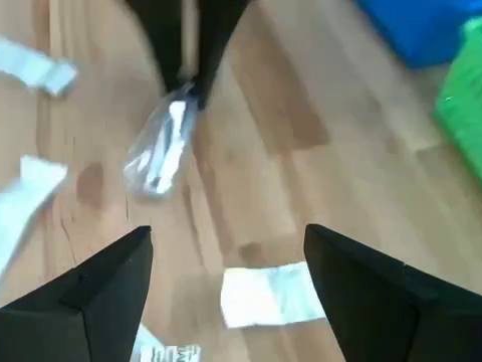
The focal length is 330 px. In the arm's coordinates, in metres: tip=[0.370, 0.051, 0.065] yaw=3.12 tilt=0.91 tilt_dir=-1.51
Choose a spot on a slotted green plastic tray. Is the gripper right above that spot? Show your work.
Slotted green plastic tray: at (476, 106)
Where the gripper would land: (237, 284)
Offset right in the image ≈ 0.137 m
Offset up in the image ≈ 0.088 m
Image right, in the arm's axes = (cos(yaw), sin(yaw)) = (cos(3.12), sin(3.12)) = (-1.000, 0.022)
Image up, in the arm's axes = (-sin(yaw), cos(yaw)) = (-0.022, -1.000)
Move = offset right × image right + offset up × image up = 0.137 × (-1.000, 0.022) + 0.088 × (-0.022, -1.000) = (-0.139, -0.085) m
New position = tip + move = (0.370, 0.051) + (-0.139, -0.085) = (0.231, -0.034) m
Length of the move = √((-0.139)² + (-0.085)²) = 0.163 m
Lined up (within 0.02 m)? 0.163 ≥ 0.02, so no
